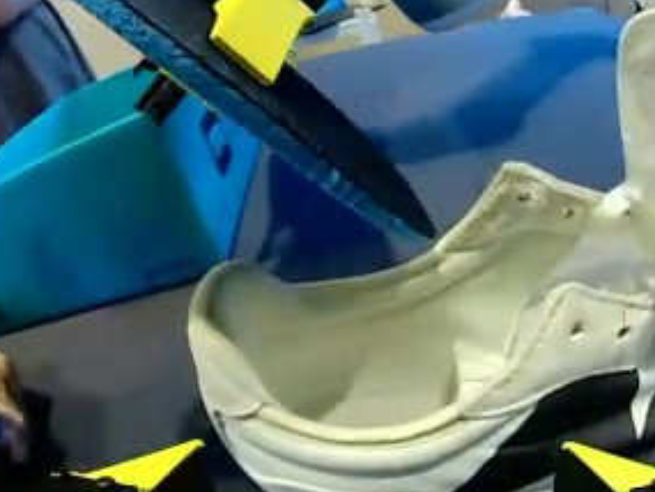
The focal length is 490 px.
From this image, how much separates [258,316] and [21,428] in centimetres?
22.8

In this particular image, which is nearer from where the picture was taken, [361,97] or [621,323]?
[621,323]

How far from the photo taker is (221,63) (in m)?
0.108

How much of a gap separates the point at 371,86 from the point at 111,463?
0.581 m

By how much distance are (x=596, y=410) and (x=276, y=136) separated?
116 mm

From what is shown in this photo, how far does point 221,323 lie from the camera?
0.141 meters

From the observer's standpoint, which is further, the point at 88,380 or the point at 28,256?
the point at 28,256

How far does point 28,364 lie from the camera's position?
14.14 inches

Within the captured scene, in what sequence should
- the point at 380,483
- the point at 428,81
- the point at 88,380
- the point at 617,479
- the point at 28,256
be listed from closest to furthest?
the point at 617,479 < the point at 380,483 < the point at 88,380 < the point at 28,256 < the point at 428,81

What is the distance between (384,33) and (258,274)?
227.7 centimetres

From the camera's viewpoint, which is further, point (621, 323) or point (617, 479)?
point (621, 323)

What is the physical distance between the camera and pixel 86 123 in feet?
2.178

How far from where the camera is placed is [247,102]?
88mm

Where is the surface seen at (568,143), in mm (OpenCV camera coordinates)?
(214, -95, 393)

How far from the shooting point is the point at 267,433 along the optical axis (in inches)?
5.32

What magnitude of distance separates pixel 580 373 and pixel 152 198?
0.302 metres

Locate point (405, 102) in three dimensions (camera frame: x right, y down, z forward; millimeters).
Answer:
(93, -178, 576)

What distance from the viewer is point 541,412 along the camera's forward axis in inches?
4.64

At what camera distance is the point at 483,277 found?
0.169 metres

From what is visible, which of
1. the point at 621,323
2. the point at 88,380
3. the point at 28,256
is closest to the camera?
the point at 621,323

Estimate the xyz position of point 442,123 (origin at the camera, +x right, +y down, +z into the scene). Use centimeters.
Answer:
(12.0, -13.2, 49.5)

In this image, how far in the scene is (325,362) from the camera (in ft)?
0.543

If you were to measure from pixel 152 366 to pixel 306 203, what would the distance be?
19.6 cm
